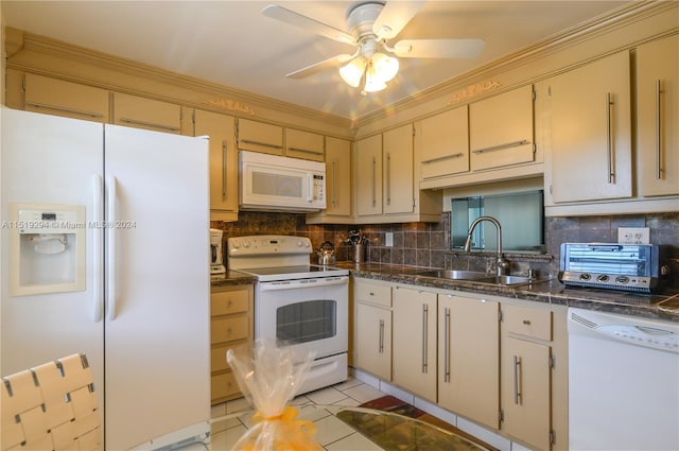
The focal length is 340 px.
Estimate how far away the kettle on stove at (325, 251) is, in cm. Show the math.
Edges: (326, 240), (326, 265)
True span ≈ 23.4 cm
Span in pixels = 265 - 240 = 25 px
Distance = focal length * true span / span in pixels = 340 * 23.4 / 25 = 318.2 cm
